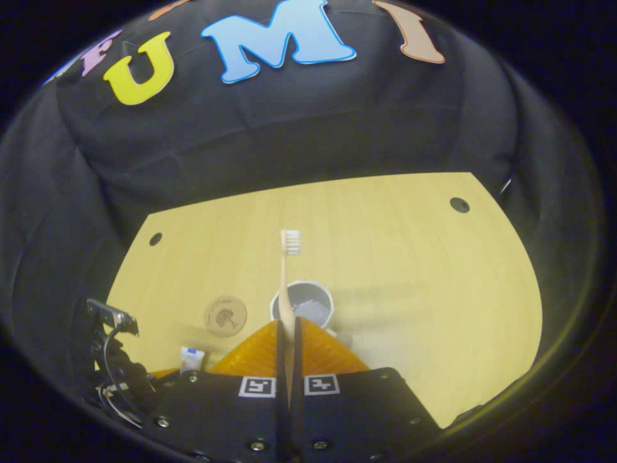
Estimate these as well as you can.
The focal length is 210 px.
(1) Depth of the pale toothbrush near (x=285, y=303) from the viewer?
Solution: 0.161 metres.
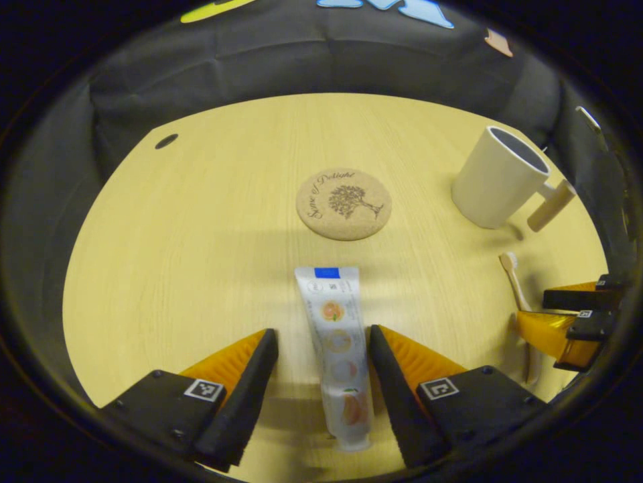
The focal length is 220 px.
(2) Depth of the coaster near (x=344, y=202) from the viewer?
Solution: 0.215 metres.
